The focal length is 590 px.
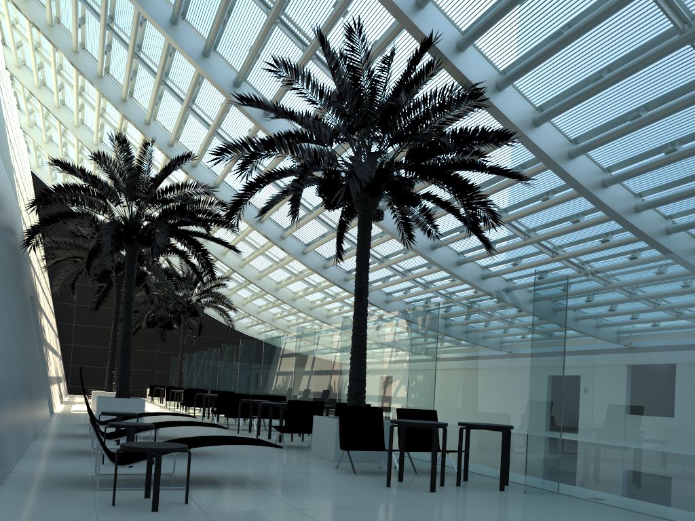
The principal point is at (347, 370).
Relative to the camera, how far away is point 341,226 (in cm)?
1153

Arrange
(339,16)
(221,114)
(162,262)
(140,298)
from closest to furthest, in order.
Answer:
(339,16)
(221,114)
(140,298)
(162,262)

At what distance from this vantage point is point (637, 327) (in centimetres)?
625

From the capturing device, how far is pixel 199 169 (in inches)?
797

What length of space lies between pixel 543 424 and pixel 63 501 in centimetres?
516

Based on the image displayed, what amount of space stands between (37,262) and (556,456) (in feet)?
71.4

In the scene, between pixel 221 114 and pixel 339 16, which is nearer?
pixel 339 16

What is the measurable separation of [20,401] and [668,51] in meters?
10.4

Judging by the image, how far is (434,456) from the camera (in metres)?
6.65

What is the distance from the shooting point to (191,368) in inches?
1198

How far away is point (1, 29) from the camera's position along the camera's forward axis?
22465mm

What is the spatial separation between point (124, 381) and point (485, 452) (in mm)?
8828

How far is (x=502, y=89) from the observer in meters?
10.3

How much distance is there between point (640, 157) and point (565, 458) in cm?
681

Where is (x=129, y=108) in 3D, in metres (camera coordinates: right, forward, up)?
(-7.12, 19.32, 8.55)

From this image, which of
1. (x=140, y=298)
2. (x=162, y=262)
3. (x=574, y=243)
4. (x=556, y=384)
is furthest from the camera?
(x=162, y=262)

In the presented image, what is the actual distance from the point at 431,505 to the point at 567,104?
25.1 ft

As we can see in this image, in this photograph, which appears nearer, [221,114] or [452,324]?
[452,324]

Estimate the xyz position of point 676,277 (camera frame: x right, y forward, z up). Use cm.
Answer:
(327, 589, 92)

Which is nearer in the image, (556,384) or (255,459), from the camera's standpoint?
(556,384)

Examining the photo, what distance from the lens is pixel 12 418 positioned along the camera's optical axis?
727 centimetres

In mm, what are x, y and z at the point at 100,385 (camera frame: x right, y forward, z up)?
(-15100, 36217, -924)

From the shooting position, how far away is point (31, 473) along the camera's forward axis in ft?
20.6
